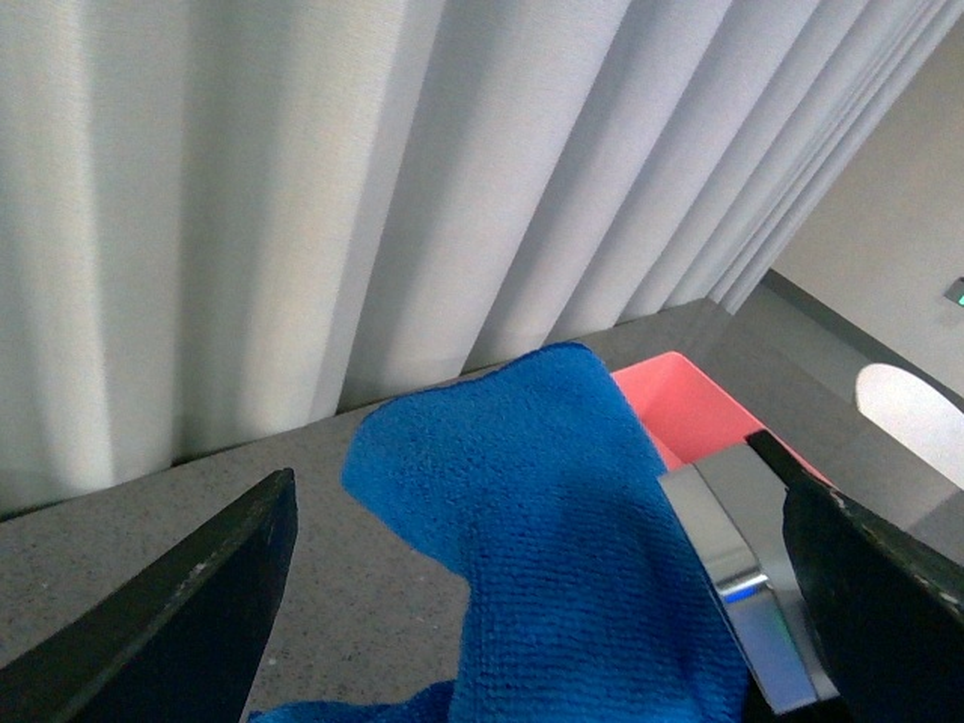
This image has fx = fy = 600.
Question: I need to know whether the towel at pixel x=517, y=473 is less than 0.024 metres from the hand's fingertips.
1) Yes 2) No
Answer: 2

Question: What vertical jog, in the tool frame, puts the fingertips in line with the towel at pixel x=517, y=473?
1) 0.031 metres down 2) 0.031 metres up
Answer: 1

